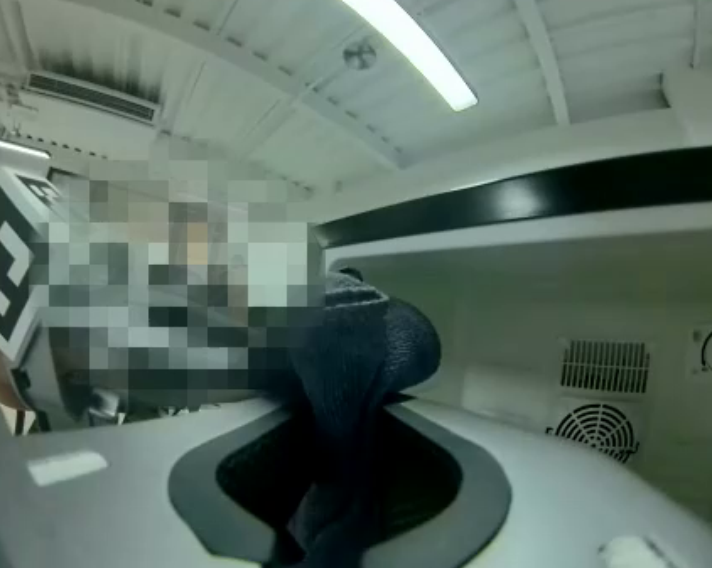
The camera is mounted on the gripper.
Camera-to-point at [302, 150] range? Report lengths in metres.
Roughly 2.83 metres
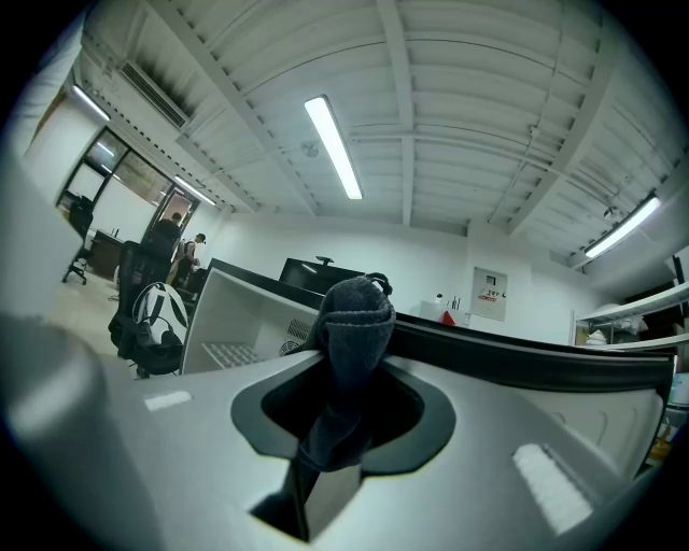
Camera-to-point at [401, 152] range? Report lengths in metres.
Roughly 1.46 metres
